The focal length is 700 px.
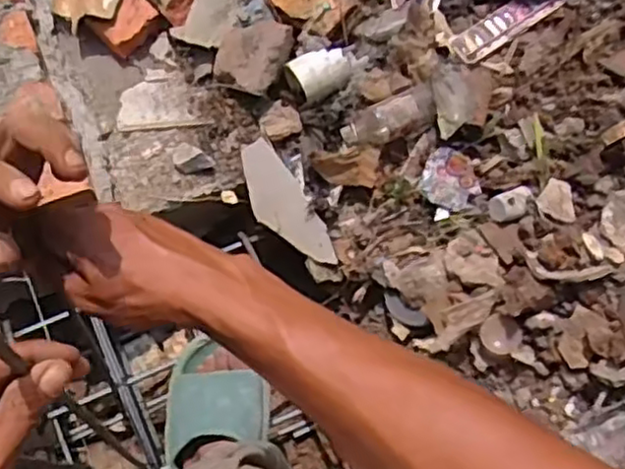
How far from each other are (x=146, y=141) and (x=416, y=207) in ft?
1.24

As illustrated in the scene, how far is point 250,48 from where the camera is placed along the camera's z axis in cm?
93.1

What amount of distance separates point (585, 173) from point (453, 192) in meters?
0.15

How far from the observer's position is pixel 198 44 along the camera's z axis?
0.96m

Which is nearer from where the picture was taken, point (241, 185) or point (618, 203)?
point (618, 203)

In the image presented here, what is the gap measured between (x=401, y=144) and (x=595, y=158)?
22.7 centimetres

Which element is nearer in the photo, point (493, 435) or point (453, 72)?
point (493, 435)

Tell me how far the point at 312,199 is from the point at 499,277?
0.830ft

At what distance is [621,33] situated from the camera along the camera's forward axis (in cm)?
83.4

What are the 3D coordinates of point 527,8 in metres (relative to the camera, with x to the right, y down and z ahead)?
(0.275, -0.290, 0.911)

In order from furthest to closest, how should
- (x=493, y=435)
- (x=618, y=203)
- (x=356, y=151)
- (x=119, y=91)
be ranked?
(x=119, y=91)
(x=356, y=151)
(x=618, y=203)
(x=493, y=435)

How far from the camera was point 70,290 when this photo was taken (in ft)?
1.38

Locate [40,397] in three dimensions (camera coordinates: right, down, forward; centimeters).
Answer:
(-13.8, 8.3, 34.8)

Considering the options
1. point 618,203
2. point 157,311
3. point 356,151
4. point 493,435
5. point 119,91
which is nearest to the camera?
point 493,435

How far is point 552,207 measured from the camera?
785 mm

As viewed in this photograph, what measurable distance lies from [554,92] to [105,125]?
1.917 feet

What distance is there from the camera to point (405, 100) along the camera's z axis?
869 mm

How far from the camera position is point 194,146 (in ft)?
3.09

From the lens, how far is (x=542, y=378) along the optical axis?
0.79 metres

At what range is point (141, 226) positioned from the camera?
424 millimetres

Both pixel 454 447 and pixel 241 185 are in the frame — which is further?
pixel 241 185

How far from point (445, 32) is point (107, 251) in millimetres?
652

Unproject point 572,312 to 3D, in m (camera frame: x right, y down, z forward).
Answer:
(0.281, 0.085, 0.772)
